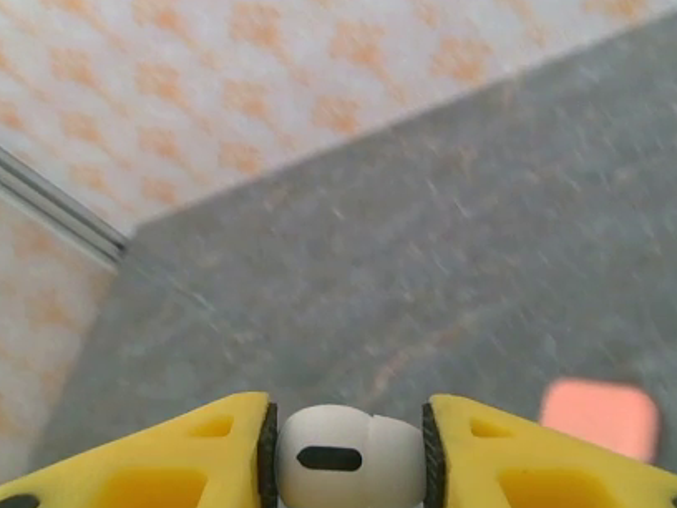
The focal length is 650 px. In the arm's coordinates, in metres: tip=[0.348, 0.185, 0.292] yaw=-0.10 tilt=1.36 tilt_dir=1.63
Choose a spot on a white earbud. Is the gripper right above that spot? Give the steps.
White earbud: at (347, 459)
Going straight down, the gripper lands at: (356, 426)
Gap right in the picture: about 0.002 m
Gap up in the picture: about -0.007 m
Picture right, in the arm's axes = (cos(yaw), sin(yaw)) = (cos(-0.10), sin(-0.10)) = (0.995, -0.100)
Picture up, in the arm's axes = (-sin(yaw), cos(yaw)) = (0.100, 0.995)
Move = gap right * picture right + gap up * picture up = 0.002 * (0.995, -0.100) + (-0.007) * (0.100, 0.995) = (0.001, -0.007) m
New position = tip + move = (0.348, 0.185) + (0.001, -0.007) = (0.349, 0.178) m
Length of the move = sqrt(0.001^2 + (-0.007)^2) = 0.007 m
Lined up (within 0.02 m)? 0.007 < 0.02, so yes
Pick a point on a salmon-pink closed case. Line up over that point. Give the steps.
Salmon-pink closed case: at (599, 420)
Going straight down, the gripper lands at: (356, 426)
Gap right in the picture: about -0.031 m, ignoring height (the point only appears right of the landing spot because of the viewpoint)
Gap up in the picture: about 0.122 m
Picture right, in the arm's axes = (cos(yaw), sin(yaw)) = (cos(-0.10), sin(-0.10)) = (0.995, -0.100)
Picture up, in the arm's axes = (-sin(yaw), cos(yaw)) = (0.100, 0.995)
Move = gap right * picture right + gap up * picture up = -0.031 * (0.995, -0.100) + 0.122 * (0.100, 0.995) = (-0.019, 0.124) m
New position = tip + move = (0.348, 0.185) + (-0.019, 0.124) = (0.329, 0.309) m
Length of the move = sqrt((-0.019)^2 + 0.124^2) = 0.125 m
Lined up to begin with (within 0.02 m)? 0.125 >= 0.02, so no
